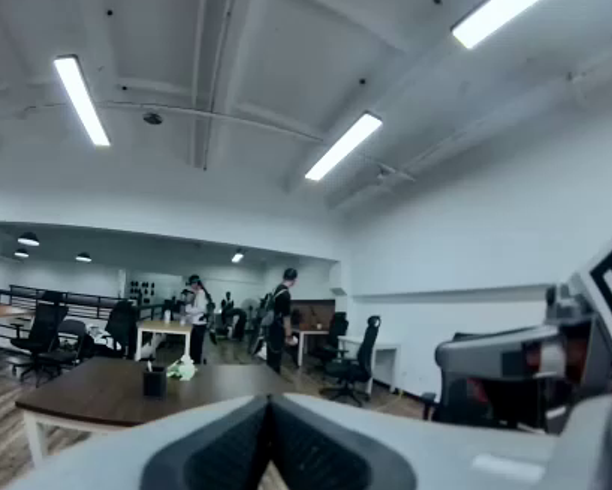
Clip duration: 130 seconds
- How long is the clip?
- 130 seconds
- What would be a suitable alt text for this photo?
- A wide-angle view from a gripper of a white-walled workspace with desks, office chairs and people standing in the background.
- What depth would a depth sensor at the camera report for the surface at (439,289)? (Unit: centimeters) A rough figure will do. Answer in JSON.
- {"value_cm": 276}
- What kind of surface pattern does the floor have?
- Wood-grain planks
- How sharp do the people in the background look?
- They look soft and blurry, with little fine detail visible.
